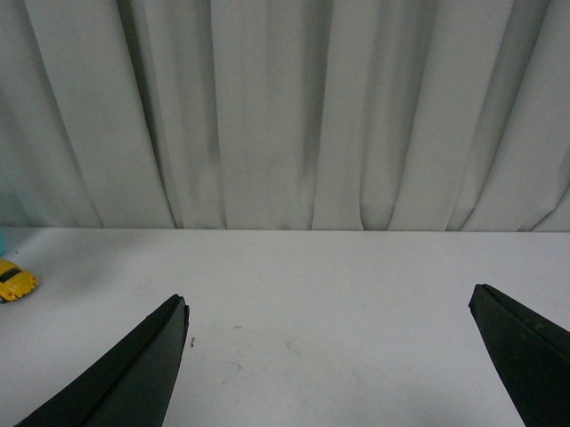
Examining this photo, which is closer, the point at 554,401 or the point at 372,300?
the point at 554,401

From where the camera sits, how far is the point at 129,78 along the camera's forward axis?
460 millimetres

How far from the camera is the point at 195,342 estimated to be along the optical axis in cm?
41.1

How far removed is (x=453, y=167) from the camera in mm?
503

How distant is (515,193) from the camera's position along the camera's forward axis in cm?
54.2

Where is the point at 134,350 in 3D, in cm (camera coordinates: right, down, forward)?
(-3.2, 2.8, 7.6)

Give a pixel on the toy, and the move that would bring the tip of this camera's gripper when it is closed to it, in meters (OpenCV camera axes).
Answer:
[13,281], offset (-0.361, 0.061, 0.357)

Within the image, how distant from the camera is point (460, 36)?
404mm

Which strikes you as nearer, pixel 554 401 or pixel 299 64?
pixel 554 401

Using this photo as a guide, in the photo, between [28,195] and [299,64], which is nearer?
[299,64]

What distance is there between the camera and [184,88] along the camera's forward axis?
476 millimetres

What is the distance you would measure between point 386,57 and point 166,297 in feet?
1.390

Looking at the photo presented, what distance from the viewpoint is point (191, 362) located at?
0.387 metres

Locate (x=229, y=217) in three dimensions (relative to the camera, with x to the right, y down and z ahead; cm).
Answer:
(-9.5, -0.1, 60.1)

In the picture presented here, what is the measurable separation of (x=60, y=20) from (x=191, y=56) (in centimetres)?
15.3

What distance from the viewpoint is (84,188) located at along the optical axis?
0.575 metres

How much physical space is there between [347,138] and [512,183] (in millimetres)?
266

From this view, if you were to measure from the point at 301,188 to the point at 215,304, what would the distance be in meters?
0.221
